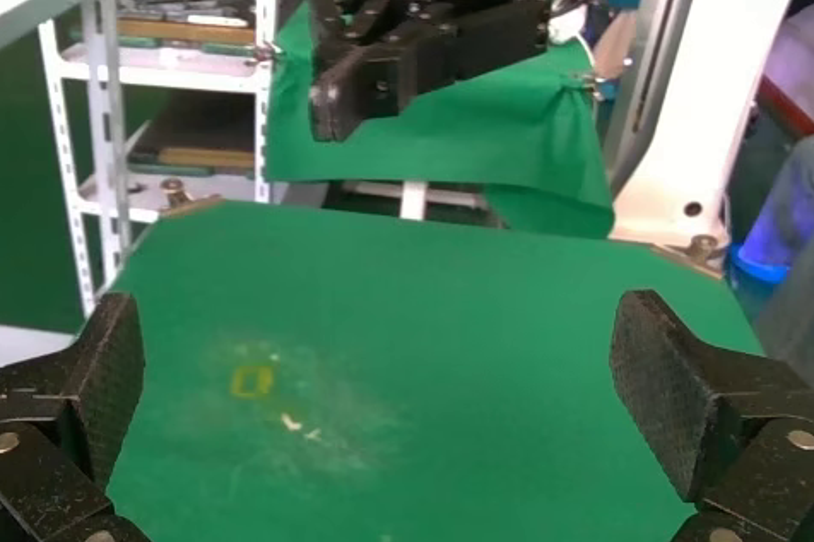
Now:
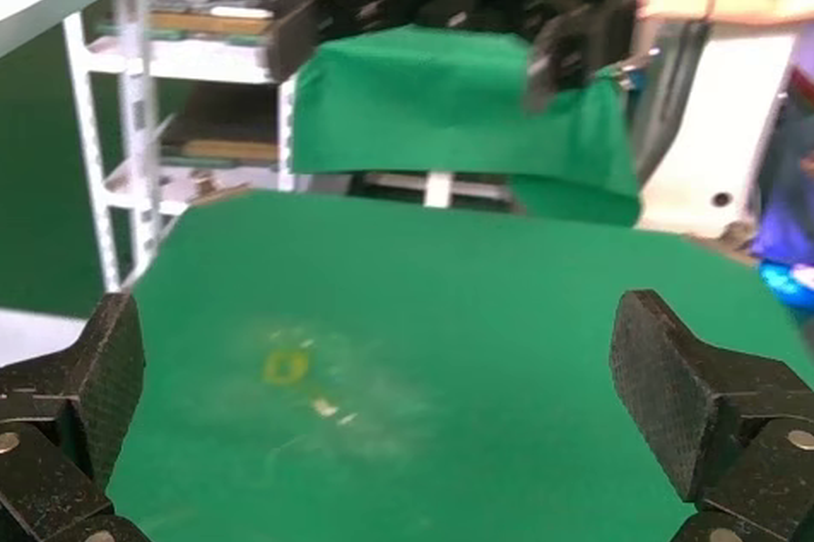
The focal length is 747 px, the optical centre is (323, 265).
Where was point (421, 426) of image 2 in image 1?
[389, 440]
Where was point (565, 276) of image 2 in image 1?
[534, 288]
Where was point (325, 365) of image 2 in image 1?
[292, 378]
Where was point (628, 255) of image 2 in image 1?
[602, 265]
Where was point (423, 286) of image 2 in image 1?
[393, 298]
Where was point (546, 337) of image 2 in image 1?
[515, 350]
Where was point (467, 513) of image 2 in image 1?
[434, 529]
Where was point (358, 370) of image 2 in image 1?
[327, 384]
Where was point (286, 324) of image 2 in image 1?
[255, 337]
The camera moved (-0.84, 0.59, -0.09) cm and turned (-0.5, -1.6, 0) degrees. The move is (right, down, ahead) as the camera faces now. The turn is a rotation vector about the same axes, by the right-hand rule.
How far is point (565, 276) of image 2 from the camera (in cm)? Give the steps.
Match in image 1: (534, 288)
Lens distortion: small
With the camera's turn undone = (534, 288) rotated by (0.5, 1.6, 0) degrees = (557, 282)
Parallax in x = 557 - 565 = -8 px, too small to triangulate
Depth by eye ≈ 72.2 cm
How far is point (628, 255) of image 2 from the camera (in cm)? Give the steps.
Match in image 1: (602, 265)
Lens distortion: small
With the camera's turn undone = (602, 265) rotated by (0.5, 1.6, 0) degrees = (626, 258)
Parallax in y = 258 - 255 = 3 px, too small to triangulate
Depth by eye ≈ 75.9 cm
